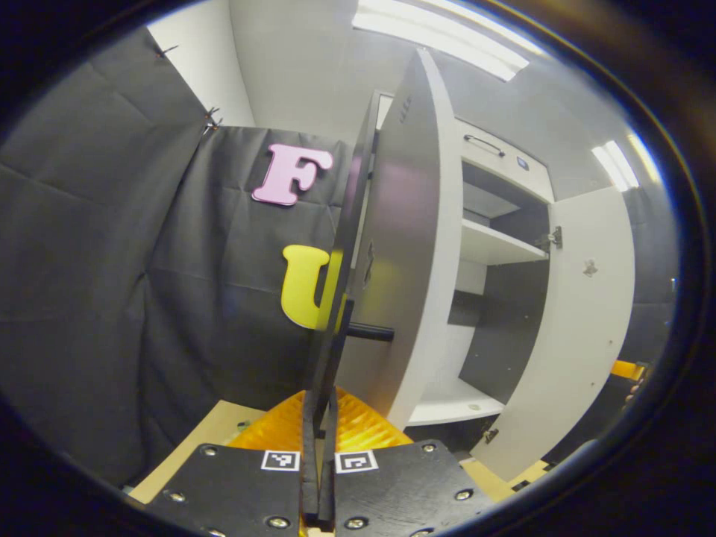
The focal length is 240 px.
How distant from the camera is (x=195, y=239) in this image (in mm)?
564

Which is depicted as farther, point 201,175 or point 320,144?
point 320,144

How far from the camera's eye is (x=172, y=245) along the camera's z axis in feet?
1.769

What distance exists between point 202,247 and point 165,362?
43.5 centimetres

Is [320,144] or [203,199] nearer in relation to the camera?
[203,199]

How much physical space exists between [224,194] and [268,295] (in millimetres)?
372

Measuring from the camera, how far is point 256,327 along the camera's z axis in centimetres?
59.0

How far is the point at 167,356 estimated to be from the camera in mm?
503

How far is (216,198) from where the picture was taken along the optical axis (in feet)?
1.932

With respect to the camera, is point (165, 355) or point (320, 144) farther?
point (320, 144)

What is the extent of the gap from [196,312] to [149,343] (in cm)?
23.0

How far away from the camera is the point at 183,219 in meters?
0.555

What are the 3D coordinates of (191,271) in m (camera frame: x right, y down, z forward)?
(-0.466, 0.010, 0.552)

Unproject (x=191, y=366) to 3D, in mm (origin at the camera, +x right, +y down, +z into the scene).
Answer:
(-482, 338, 523)

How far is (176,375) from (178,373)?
15 millimetres

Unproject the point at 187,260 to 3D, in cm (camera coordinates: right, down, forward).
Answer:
(-48.0, -2.7, 55.1)

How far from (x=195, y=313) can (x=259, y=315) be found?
0.193m

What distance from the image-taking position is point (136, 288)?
486 mm

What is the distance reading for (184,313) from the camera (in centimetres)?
53.4

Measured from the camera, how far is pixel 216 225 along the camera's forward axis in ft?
1.915

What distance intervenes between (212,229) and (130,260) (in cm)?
29.1
